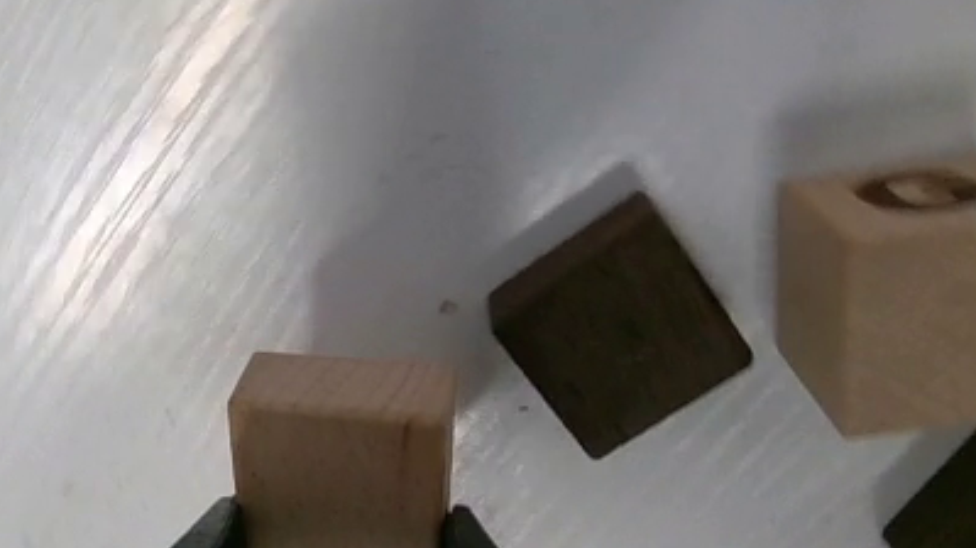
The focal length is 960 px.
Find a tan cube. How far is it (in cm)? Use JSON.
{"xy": [933, 280], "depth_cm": 12.3}
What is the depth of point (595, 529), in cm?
17.9
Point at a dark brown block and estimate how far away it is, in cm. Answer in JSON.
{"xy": [617, 329], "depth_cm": 14.6}
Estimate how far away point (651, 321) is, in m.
0.145
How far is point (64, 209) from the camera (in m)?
0.153
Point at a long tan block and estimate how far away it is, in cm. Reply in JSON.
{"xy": [341, 444], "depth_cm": 12.8}
